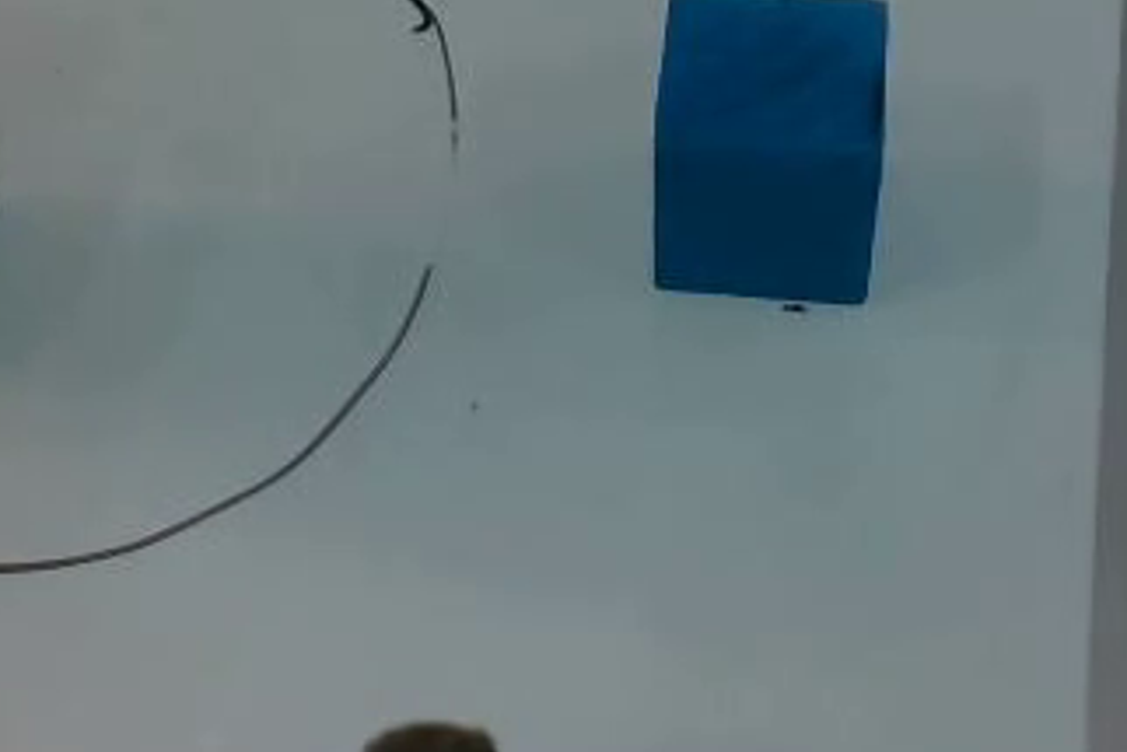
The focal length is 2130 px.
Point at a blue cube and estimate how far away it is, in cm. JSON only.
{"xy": [771, 75], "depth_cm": 45.5}
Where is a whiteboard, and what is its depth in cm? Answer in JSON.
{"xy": [771, 582], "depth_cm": 43.2}
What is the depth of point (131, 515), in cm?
45.0
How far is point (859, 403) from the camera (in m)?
0.46
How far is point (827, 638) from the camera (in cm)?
42.3
